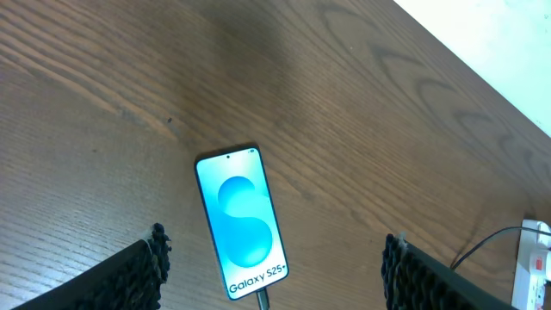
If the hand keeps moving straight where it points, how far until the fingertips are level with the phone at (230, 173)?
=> 7.6 inches.
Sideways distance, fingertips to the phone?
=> 2.0 inches left.
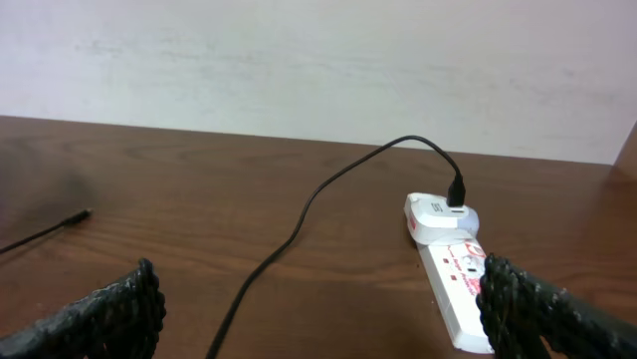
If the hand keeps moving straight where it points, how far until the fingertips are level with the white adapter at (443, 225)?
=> 8.1 inches.
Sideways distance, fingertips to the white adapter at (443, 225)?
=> 5.1 inches right.
